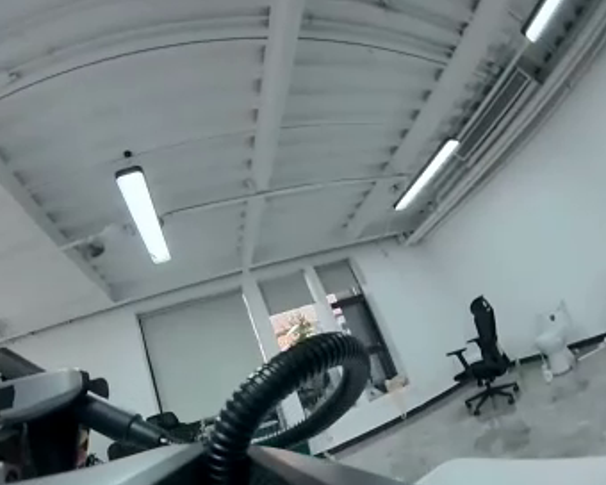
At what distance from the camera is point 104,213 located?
1.98 meters

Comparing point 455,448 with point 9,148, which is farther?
point 455,448

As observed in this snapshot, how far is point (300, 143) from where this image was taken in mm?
2543

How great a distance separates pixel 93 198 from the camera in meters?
1.81

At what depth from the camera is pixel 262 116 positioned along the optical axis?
201.8 cm

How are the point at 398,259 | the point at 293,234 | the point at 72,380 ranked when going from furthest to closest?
the point at 398,259 > the point at 293,234 > the point at 72,380

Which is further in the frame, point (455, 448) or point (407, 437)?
point (407, 437)

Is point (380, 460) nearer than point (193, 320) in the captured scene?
Yes

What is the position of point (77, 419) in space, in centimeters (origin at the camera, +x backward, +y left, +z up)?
(-12.9, 17.2, -13.2)

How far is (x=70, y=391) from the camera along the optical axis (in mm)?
125

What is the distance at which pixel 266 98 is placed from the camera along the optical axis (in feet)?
6.23

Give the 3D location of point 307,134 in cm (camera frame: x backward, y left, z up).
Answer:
(-248.6, -6.2, 96.6)

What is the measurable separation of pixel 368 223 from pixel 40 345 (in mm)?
5111

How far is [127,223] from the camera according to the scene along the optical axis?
201.6 cm

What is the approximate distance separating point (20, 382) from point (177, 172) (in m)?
2.27

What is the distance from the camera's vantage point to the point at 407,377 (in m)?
3.63

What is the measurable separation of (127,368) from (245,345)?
166.1 cm

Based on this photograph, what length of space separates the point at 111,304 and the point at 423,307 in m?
4.71

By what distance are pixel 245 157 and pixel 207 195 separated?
0.51m

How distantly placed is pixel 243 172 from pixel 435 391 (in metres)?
3.94

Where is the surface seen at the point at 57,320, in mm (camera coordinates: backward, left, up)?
(-2538, 3260, -877)

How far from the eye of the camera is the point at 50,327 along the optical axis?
2566 mm

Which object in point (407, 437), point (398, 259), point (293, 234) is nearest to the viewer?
point (407, 437)
